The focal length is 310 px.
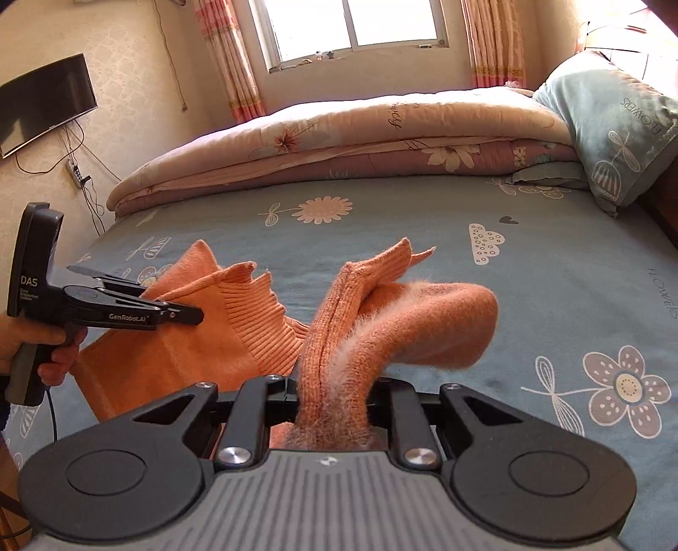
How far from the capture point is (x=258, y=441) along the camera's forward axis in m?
0.063

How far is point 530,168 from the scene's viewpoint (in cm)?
69.0

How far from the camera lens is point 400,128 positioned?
29.61 inches

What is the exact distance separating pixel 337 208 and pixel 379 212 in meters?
0.111

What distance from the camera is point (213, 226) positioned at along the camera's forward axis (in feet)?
2.733

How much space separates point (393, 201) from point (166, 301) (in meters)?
0.595

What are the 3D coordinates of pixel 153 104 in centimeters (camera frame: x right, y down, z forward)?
(-132.5, -140.4, 181.0)

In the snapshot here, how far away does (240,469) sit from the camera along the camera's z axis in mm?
54

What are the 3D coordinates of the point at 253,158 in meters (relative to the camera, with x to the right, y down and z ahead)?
(-0.239, -0.422, 0.927)

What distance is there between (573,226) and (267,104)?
245.9cm

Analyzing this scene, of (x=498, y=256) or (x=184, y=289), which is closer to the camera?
(x=184, y=289)

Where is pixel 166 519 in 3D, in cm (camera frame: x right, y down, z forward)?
(-2.7, 3.8, 3.7)

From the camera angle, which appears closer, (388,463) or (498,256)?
(388,463)

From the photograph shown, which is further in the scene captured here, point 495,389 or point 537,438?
point 495,389

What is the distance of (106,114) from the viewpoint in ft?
4.771

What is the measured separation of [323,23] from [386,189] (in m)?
2.060

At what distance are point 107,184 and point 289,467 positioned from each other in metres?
2.209

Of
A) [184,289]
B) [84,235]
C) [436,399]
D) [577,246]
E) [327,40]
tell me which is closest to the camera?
[436,399]

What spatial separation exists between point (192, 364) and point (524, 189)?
816 mm

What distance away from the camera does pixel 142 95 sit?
66.47 inches

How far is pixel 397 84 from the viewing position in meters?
1.894

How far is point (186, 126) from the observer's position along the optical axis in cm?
216.8

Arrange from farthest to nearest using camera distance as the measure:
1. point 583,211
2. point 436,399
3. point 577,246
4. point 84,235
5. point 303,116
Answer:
1. point 84,235
2. point 303,116
3. point 583,211
4. point 577,246
5. point 436,399
